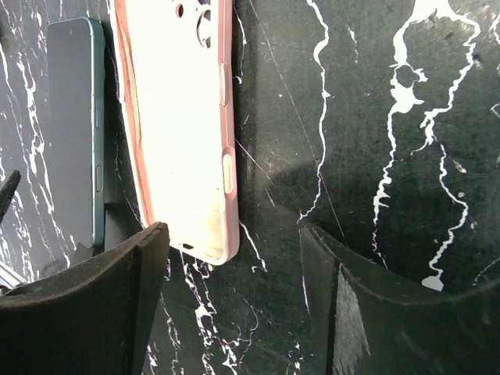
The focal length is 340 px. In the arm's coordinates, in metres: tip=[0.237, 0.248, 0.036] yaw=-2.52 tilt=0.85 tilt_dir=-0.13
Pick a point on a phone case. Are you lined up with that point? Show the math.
Phone case: at (175, 35)
Where the gripper would land if lowered vertically: (265, 214)
Error right in the picture ≈ -0.050 m
Error up in the picture ≈ 0.084 m
Picture right, in the arm's axes = (cos(yaw), sin(yaw)) = (cos(-2.52), sin(-2.52)) = (-0.813, -0.582)
Picture up, in the arm's axes = (-sin(yaw), cos(yaw)) = (0.582, -0.813)
Move = error right × picture right + error up × picture up = -0.050 × (-0.813, -0.582) + 0.084 × (0.582, -0.813) = (0.090, -0.039) m
Target = tip + move = (0.237, 0.248) + (0.090, -0.039) = (0.327, 0.209) m
Length of the move = √(0.090² + (-0.039)²) = 0.098 m
Lined up (within 0.02 m)? 0.098 ≥ 0.02, so no
